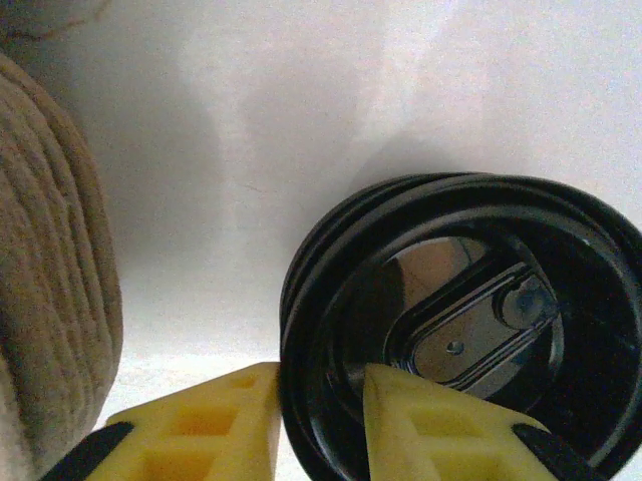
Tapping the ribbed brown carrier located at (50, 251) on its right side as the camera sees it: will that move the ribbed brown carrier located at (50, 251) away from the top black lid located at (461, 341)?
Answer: yes
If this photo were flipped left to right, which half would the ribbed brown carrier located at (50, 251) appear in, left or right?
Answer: right
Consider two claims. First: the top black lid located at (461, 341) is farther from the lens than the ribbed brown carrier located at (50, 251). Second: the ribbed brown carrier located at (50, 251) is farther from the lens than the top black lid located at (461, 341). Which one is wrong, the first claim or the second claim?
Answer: the second claim
